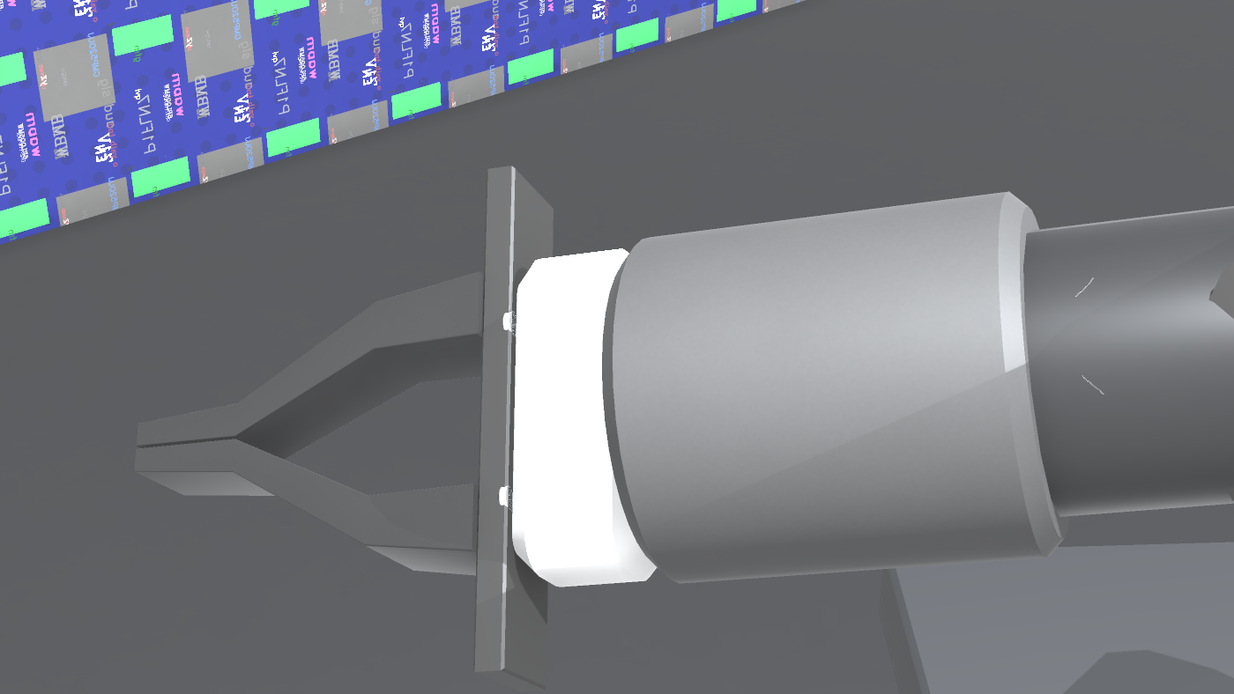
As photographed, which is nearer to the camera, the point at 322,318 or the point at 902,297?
the point at 902,297

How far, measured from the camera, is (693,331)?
344 millimetres

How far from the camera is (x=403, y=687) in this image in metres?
1.723

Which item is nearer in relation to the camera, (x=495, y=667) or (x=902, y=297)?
(x=902, y=297)

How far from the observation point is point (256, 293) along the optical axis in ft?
7.544

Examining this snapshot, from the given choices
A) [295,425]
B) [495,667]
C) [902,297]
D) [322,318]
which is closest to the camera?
[902,297]

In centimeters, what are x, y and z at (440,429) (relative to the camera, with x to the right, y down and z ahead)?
(-18.0, 8.4, 206.3)

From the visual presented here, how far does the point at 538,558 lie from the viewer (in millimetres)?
365

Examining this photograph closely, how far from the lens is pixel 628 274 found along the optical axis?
35.7 cm

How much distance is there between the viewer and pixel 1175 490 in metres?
0.335

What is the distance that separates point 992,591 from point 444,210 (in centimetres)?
187.3

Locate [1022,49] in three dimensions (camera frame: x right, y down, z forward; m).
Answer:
(0.583, -0.428, 2.911)

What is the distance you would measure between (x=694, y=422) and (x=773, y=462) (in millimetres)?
15

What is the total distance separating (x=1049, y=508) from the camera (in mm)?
338

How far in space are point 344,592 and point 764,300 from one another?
153.4 centimetres

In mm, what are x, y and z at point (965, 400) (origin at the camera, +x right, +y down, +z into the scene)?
(56, 9, 328)

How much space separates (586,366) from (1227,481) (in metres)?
0.114

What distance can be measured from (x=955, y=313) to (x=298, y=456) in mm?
1734

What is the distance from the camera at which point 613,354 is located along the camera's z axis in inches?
13.69

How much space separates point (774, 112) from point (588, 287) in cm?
237.8

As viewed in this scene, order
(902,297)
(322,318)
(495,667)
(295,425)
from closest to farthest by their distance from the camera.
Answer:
1. (902,297)
2. (495,667)
3. (295,425)
4. (322,318)

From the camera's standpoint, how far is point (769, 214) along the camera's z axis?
2.470 m

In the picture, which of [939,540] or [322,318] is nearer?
[939,540]
